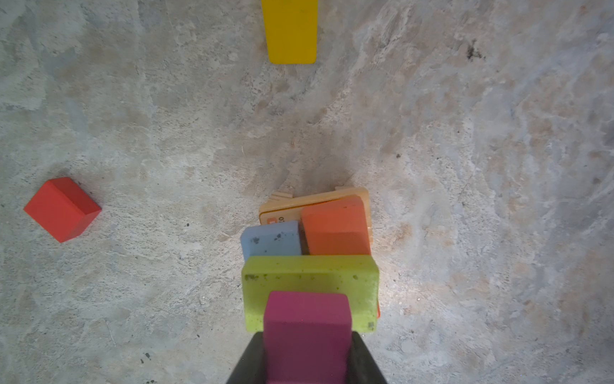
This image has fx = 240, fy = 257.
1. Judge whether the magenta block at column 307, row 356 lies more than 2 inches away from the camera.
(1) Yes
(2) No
(1) Yes
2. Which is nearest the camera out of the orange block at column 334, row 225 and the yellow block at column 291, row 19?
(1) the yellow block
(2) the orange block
(2) the orange block
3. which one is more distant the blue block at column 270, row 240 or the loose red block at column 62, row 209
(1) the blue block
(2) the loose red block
(2) the loose red block
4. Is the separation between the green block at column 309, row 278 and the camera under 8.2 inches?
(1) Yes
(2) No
(1) Yes
